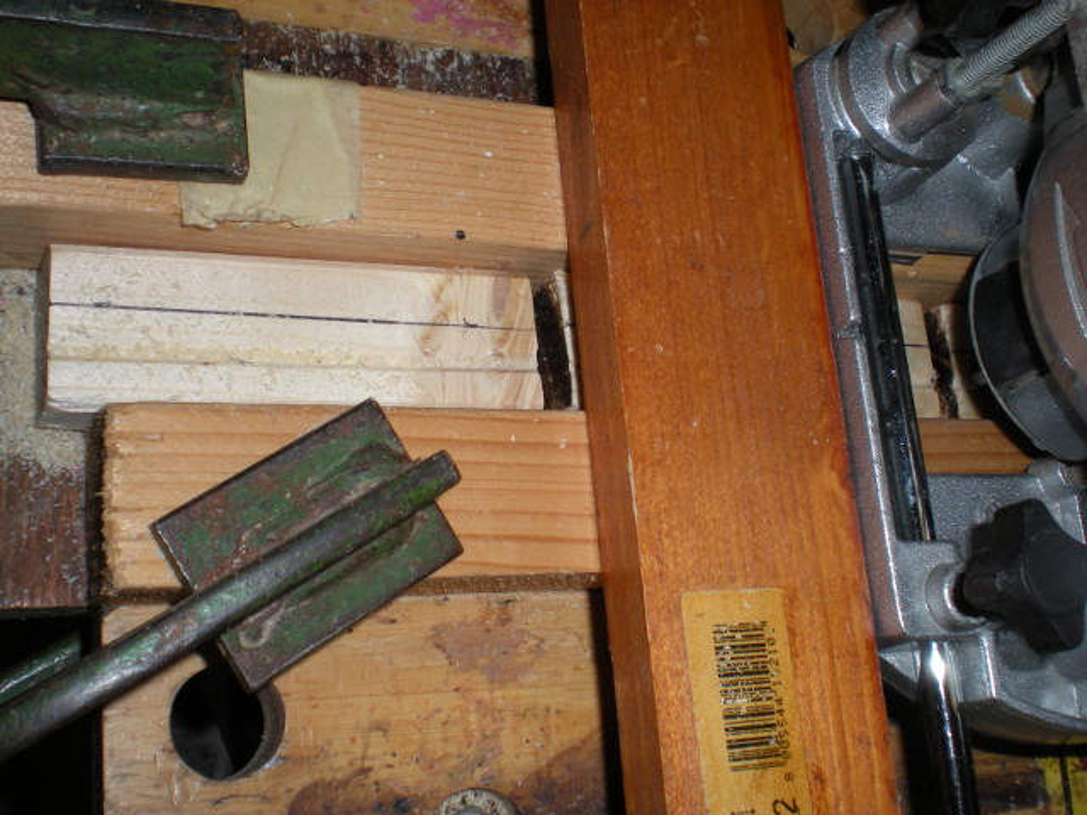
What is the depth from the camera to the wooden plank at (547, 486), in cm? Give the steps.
Edges: (103, 463), (1020, 463)
Physical span across the line of sight ≈ 22.6 cm
Span in the image = 1020 - 103 = 917 px
Focal length ≈ 1380 px
Depth = focal length × physical span / span in the image = 1380 × 22.6 / 917 = 34.0 cm
